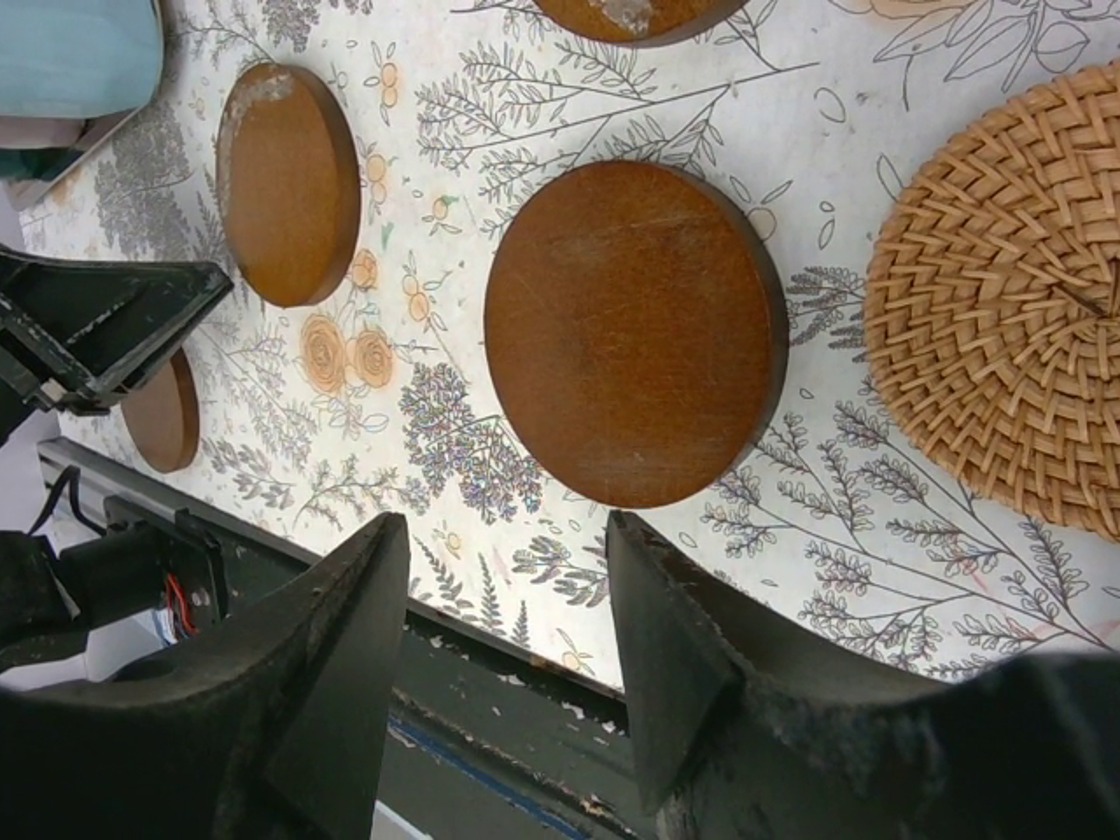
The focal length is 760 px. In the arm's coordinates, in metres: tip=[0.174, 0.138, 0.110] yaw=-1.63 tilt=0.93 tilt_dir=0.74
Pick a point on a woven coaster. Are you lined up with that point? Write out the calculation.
Woven coaster: pixel (1057, 293)
Going straight down, the gripper lands at: (740, 426)
Error right in the picture ≈ 0.068 m
Error up in the picture ≈ 0.042 m
Picture right, in the arm's axes = (cos(yaw), sin(yaw)) = (cos(-1.63), sin(-1.63)) = (-0.059, -0.998)
Picture up, in the arm's axes = (-sin(yaw), cos(yaw)) = (0.998, -0.059)
Move = error right × picture right + error up × picture up = 0.068 × (-0.059, -0.998) + 0.042 × (0.998, -0.059) = (0.038, -0.070) m
Target = tip + move = (0.174, 0.138) + (0.038, -0.070) = (0.212, 0.068) m
Distance to move = √(0.038² + (-0.070)²) = 0.080 m
Lined up (within 0.02 m)? 0.080 ≥ 0.02, so no
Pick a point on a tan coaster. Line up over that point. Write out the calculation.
Tan coaster: pixel (636, 315)
Going straight down, the gripper lands at: (740, 426)
Error right in the picture ≈ -0.036 m
Error up in the picture ≈ 0.028 m
Picture right, in the arm's axes = (cos(yaw), sin(yaw)) = (cos(-1.63), sin(-1.63)) = (-0.059, -0.998)
Picture up, in the arm's axes = (-sin(yaw), cos(yaw)) = (0.998, -0.059)
Move = error right × picture right + error up × picture up = -0.036 × (-0.059, -0.998) + 0.028 × (0.998, -0.059) = (0.030, 0.034) m
Target = tip + move = (0.174, 0.138) + (0.030, 0.034) = (0.204, 0.172) m
Distance to move = √(0.030² + 0.034²) = 0.045 m
Lined up to begin with (within 0.02 m)? 0.045 ≥ 0.02, so no
